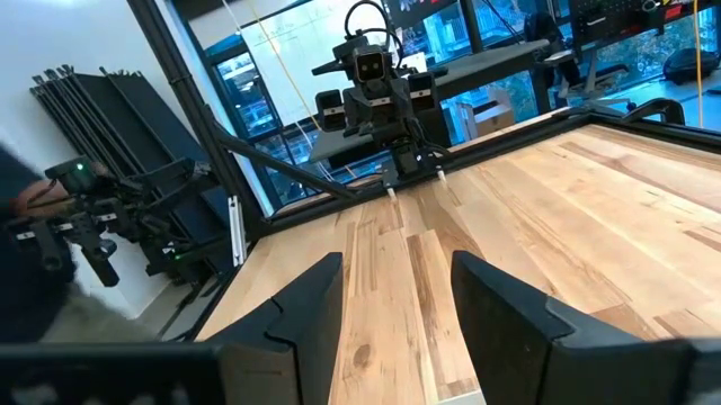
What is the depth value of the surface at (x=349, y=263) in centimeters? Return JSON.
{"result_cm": 54.3}

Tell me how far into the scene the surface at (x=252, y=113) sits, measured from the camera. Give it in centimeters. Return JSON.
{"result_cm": 344.2}

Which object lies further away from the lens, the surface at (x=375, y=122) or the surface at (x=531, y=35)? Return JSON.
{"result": "surface at (x=531, y=35)"}

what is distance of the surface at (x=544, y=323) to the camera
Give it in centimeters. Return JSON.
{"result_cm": 6.4}

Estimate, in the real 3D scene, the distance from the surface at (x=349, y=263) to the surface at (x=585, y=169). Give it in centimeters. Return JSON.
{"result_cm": 38.4}

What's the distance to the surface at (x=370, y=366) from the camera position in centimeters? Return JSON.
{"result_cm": 34.1}

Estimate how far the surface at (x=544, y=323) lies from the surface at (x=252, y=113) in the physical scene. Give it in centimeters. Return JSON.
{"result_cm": 366.4}

